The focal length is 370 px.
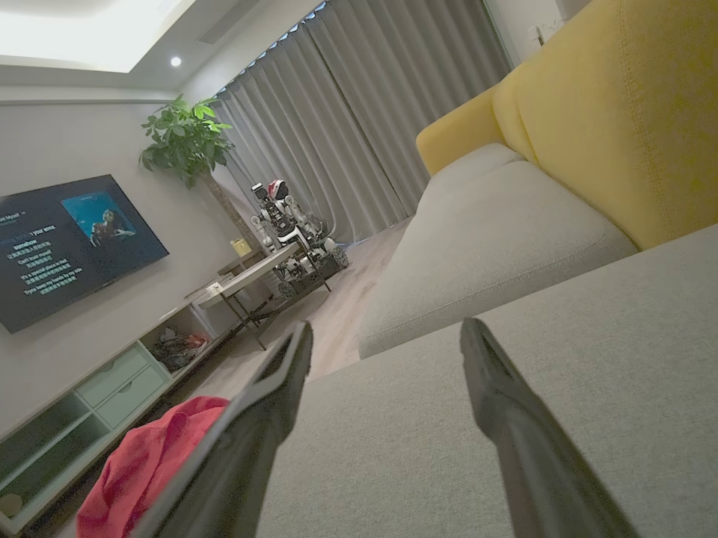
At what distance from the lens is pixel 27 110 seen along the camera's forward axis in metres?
2.667

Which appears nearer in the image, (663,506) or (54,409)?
(663,506)

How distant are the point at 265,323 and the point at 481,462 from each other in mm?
2919

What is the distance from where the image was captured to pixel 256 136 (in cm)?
416.8

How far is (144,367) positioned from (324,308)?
3.745ft

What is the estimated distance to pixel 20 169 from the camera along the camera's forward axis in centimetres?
245.5

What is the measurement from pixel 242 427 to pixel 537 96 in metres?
1.164

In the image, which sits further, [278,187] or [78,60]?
[278,187]

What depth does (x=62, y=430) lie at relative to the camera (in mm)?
1918

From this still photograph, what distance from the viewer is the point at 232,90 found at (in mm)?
4070

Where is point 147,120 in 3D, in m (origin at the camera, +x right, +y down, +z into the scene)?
(-1.838, -1.291, 3.403)

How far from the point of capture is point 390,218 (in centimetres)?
408.0

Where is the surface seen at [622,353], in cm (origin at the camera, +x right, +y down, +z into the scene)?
(22.1, 7.0, 29.0)

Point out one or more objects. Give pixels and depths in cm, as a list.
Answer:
- low cabinet (96, 404): 195.0 cm
- plant (189, 138): 343.5 cm
- garment (148, 464): 43.0 cm
- TV (37, 246): 228.8 cm

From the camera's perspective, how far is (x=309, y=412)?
1.672 ft

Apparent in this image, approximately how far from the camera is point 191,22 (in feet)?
10.659

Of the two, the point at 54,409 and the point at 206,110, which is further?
the point at 206,110

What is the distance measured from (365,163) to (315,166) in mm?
560
